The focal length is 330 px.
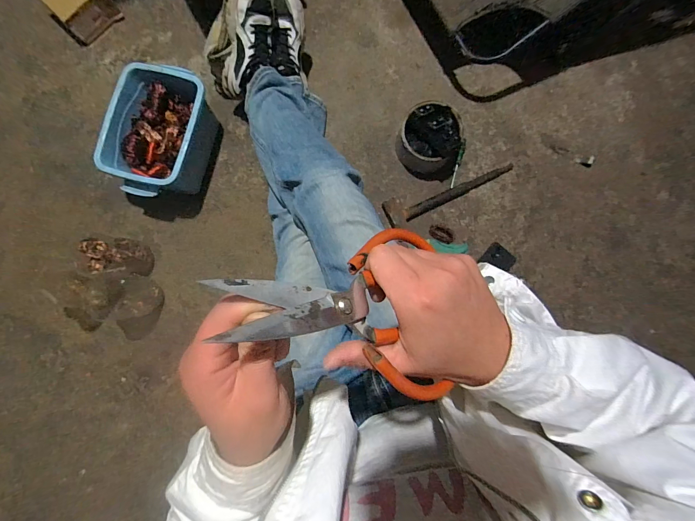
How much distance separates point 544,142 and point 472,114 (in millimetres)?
197

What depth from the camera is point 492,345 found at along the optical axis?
0.23 m

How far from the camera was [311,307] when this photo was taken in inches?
7.68

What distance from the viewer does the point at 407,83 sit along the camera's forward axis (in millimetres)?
861

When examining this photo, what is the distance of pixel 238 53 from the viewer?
70.4 centimetres

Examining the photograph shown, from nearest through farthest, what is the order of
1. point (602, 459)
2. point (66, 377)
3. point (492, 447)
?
point (492, 447), point (602, 459), point (66, 377)

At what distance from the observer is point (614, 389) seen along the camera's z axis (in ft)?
0.79

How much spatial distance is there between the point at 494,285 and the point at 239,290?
0.25 metres

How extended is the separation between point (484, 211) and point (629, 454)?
68.0cm

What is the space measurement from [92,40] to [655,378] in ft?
4.24

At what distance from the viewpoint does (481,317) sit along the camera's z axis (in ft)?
0.74

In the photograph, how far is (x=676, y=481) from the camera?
231 millimetres

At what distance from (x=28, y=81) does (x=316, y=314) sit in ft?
3.92

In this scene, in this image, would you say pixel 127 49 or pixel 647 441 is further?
pixel 127 49

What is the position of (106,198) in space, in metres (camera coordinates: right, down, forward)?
(-0.635, -0.164, 0.868)

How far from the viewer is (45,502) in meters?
0.82

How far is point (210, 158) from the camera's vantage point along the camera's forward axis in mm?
866

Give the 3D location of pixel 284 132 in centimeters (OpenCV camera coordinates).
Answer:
(-12.8, -25.8, 66.3)

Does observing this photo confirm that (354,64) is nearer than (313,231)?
No

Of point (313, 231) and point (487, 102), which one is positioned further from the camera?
point (487, 102)

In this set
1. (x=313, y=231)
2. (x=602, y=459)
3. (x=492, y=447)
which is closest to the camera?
(x=492, y=447)

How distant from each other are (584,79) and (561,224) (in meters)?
0.36

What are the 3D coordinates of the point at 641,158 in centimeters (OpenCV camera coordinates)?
(71.9, -24.9, 80.6)
